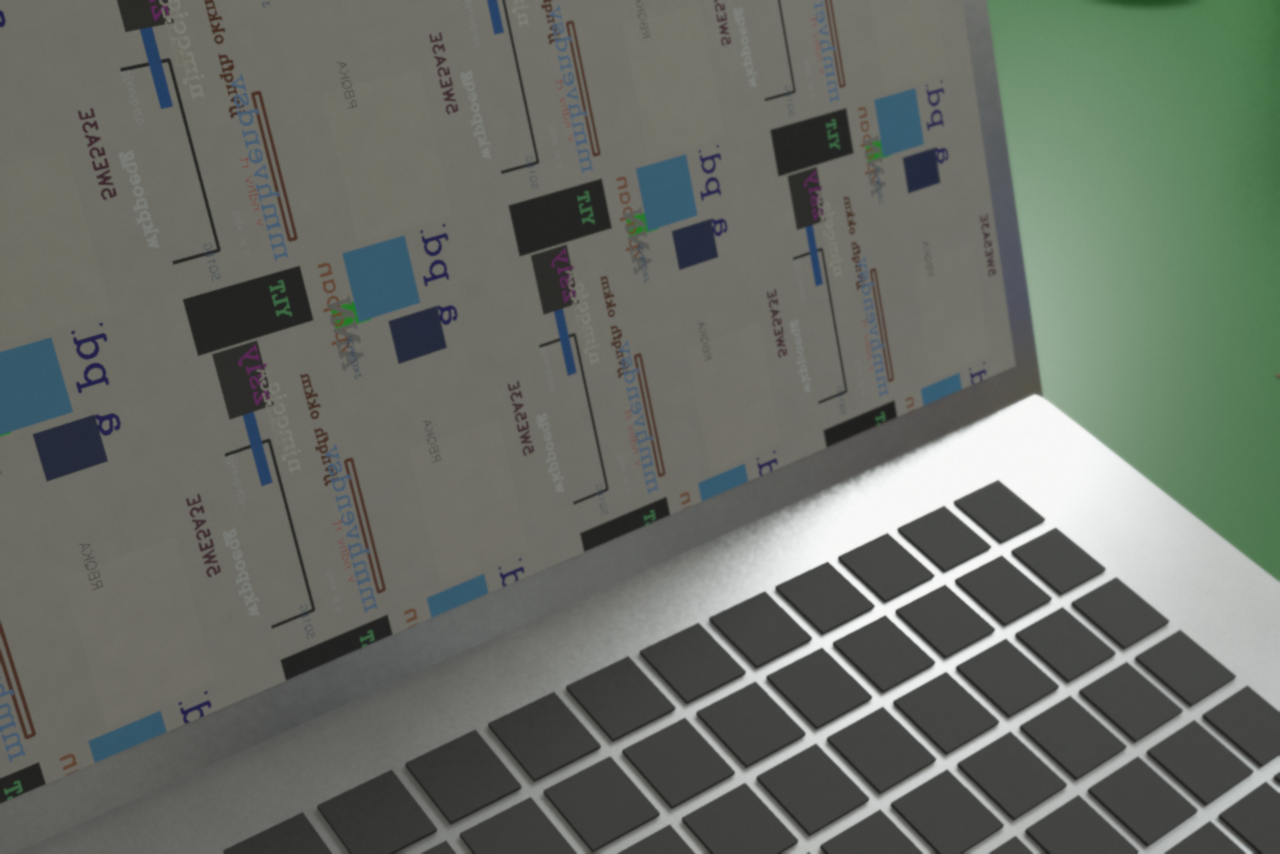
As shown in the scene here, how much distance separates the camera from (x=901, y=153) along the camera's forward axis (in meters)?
0.415

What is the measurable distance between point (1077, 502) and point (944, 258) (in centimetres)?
6.8

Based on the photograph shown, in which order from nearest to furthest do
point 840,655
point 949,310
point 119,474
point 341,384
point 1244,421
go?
1. point 119,474
2. point 341,384
3. point 840,655
4. point 949,310
5. point 1244,421

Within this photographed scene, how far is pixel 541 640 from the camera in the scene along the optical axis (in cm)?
36.2

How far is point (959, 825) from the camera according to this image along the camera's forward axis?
34.0cm

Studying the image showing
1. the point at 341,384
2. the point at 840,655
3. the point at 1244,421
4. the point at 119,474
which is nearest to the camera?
the point at 119,474

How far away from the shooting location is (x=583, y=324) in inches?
14.41

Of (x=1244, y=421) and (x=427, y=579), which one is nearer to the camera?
(x=427, y=579)

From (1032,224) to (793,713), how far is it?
238 mm

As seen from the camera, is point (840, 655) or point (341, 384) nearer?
point (341, 384)

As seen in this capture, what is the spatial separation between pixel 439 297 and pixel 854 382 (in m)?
0.115

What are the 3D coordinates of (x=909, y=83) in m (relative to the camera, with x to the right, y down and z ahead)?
(0.064, -0.082, 0.415)

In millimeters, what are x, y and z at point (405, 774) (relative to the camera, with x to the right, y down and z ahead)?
(-45, 66, 331)

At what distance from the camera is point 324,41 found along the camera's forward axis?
12.81 inches

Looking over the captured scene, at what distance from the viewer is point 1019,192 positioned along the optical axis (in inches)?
21.81

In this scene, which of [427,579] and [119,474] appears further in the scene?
[427,579]

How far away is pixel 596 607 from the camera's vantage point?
1.220 ft

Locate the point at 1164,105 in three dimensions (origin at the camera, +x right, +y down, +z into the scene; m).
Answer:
(0.185, -0.113, 0.614)

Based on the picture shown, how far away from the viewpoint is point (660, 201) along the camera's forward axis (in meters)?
0.375

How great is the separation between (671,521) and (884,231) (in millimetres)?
90

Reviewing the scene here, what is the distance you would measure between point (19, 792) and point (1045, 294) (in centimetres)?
32.4

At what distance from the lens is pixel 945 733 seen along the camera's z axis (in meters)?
0.357

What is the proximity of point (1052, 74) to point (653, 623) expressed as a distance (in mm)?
333
